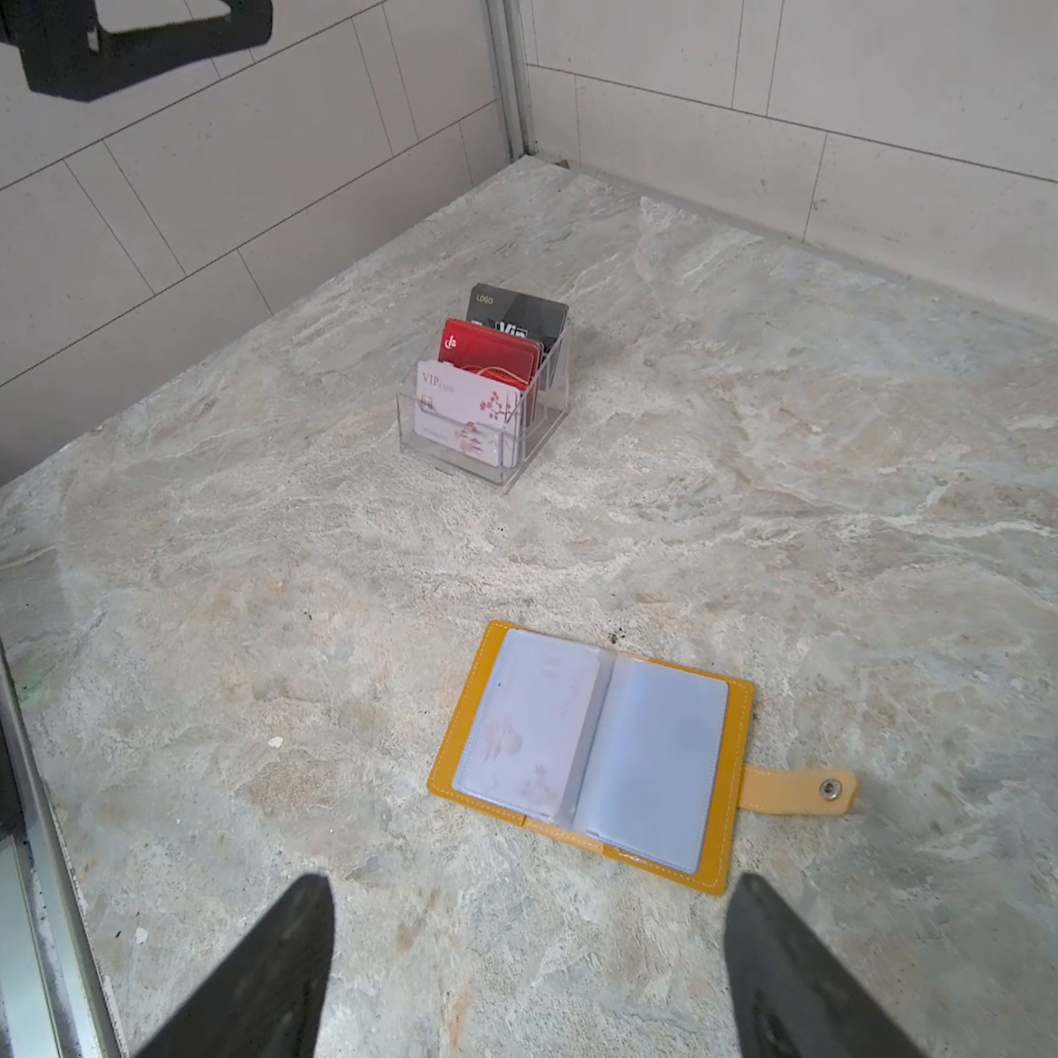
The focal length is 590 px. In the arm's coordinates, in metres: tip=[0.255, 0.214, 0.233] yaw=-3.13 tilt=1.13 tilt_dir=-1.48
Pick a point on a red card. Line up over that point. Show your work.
Red card: at (473, 346)
Going straight down, the gripper lands at: (592, 1009)
Gap right in the image ≈ -0.054 m
Gap up in the image ≈ 0.385 m
Image right, in the arm's axes = (cos(yaw), sin(yaw)) = (cos(-3.13), sin(-3.13)) = (-1.000, -0.012)
Image up, in the arm's axes = (-sin(yaw), cos(yaw)) = (0.012, -1.000)
Move = gap right × image right + gap up × image up = -0.054 × (-1.000, -0.012) + 0.385 × (0.012, -1.000) = (0.059, -0.384) m
Goal = tip + move = (0.255, 0.214) + (0.059, -0.384) = (0.314, -0.170) m
Distance to move = √(0.059² + (-0.384)²) = 0.389 m
Lined up to begin with (within 0.02 m)? 0.389 ≥ 0.02, so no
